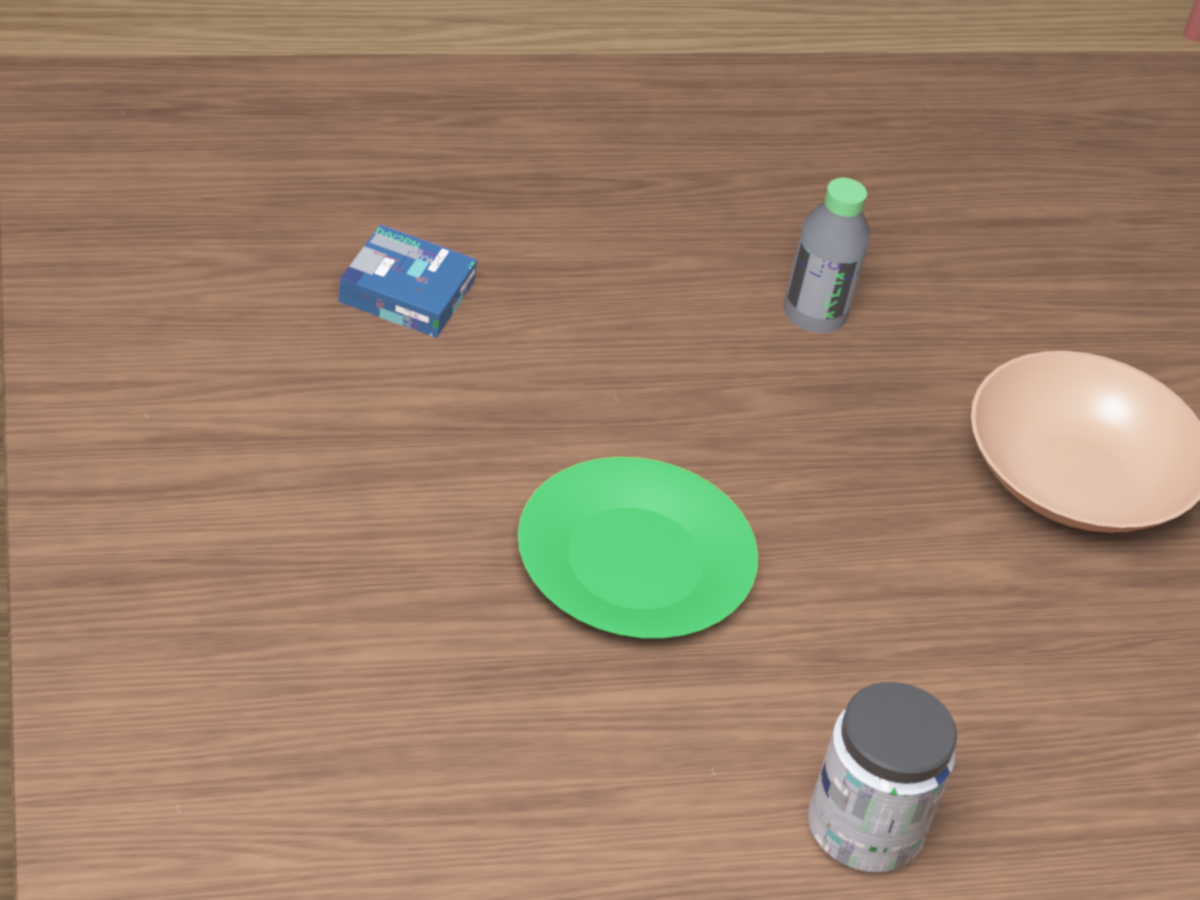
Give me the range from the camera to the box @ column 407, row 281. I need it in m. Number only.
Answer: 1.88
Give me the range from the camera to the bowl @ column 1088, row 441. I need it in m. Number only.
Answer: 1.89
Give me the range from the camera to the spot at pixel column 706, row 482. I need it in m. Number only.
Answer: 1.79
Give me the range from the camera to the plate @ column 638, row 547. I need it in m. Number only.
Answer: 1.75
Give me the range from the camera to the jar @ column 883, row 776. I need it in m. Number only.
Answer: 1.52
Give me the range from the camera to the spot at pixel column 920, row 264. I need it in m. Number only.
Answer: 2.02
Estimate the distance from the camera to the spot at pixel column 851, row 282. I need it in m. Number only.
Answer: 1.92
